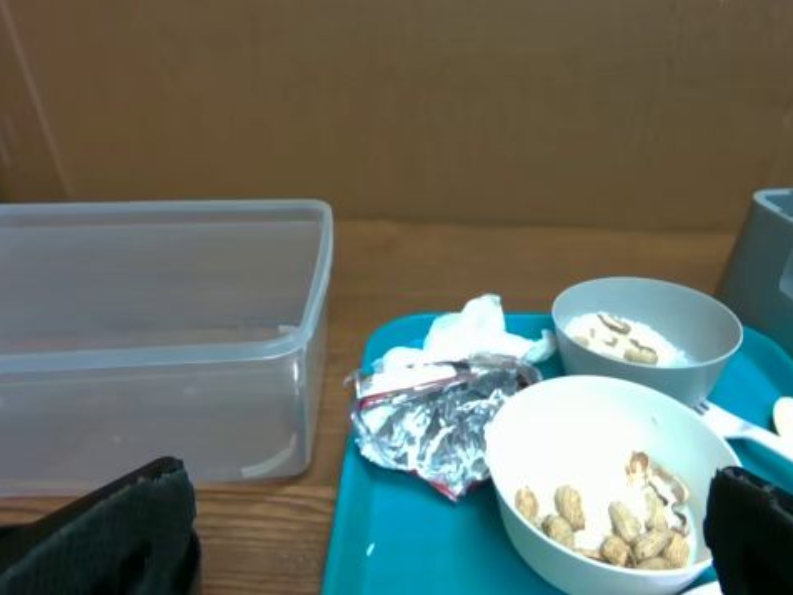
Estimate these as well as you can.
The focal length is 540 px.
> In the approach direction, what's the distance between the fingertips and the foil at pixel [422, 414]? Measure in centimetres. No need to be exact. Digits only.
17
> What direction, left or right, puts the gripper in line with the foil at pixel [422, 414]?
left
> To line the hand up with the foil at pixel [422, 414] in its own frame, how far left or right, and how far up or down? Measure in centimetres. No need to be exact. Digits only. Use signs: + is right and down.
(-2, 12)
